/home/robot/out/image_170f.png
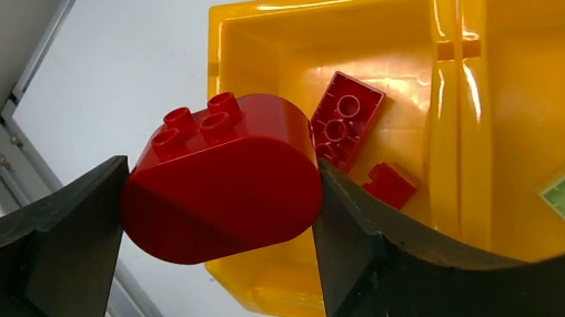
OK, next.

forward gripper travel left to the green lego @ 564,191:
21 millimetres
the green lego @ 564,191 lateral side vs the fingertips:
Right
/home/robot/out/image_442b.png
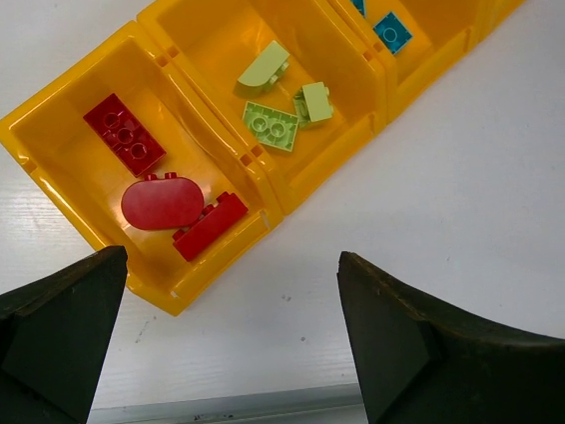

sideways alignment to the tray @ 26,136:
141 millimetres to the left
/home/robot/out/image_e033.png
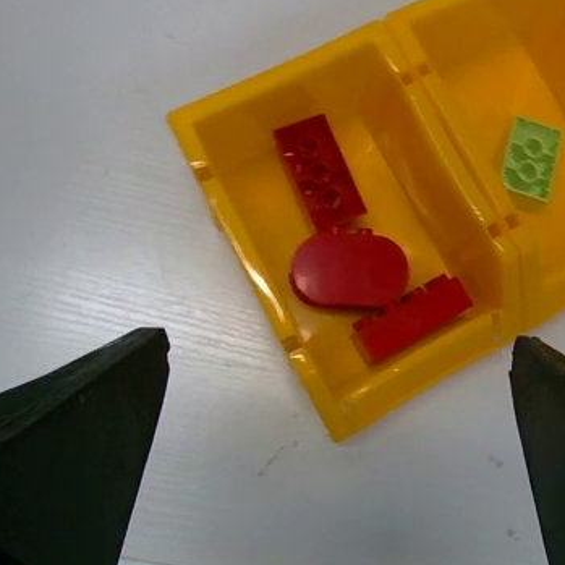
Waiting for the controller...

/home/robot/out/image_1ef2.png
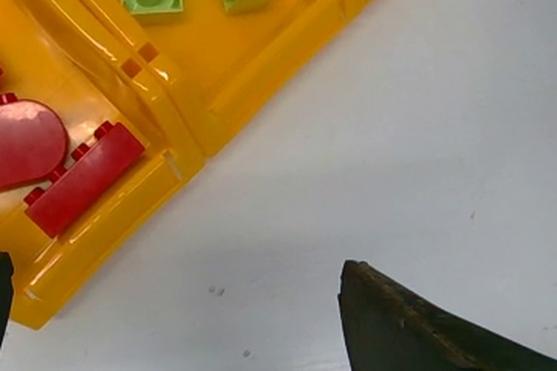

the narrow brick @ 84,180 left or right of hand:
Left
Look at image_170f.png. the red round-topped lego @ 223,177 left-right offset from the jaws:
3 millimetres to the right
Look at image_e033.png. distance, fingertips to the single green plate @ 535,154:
271 millimetres
